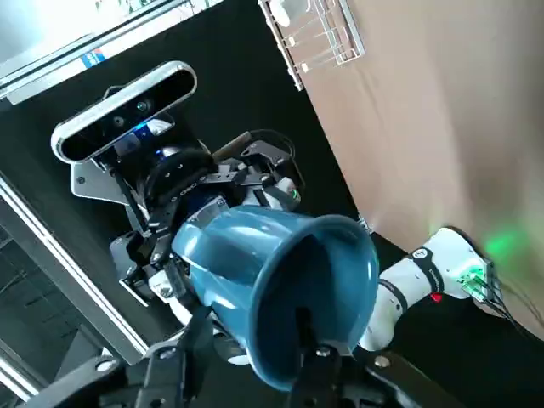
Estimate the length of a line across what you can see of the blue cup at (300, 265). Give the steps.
Actual span ~ 7.2 cm
Endpoints: (218, 319), (361, 227)
Apparent span = sqrt((361 - 218)**2 + (319 - 227)**2) = 170 px
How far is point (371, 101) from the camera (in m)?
0.922
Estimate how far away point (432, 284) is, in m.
0.825
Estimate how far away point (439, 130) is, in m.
0.729
